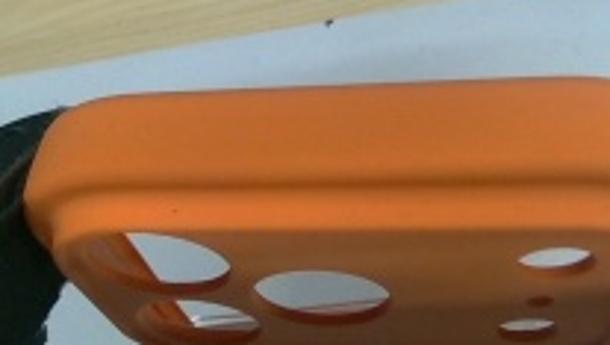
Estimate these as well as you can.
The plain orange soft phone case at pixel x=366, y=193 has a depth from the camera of 6.3 centimetres.
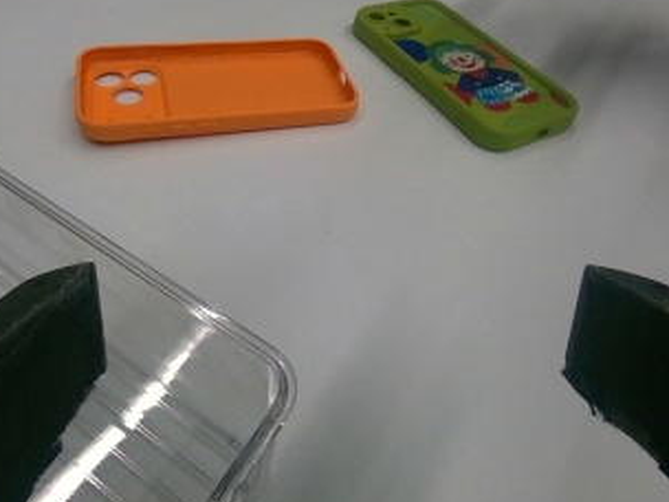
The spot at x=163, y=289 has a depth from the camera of 19.0 centimetres.
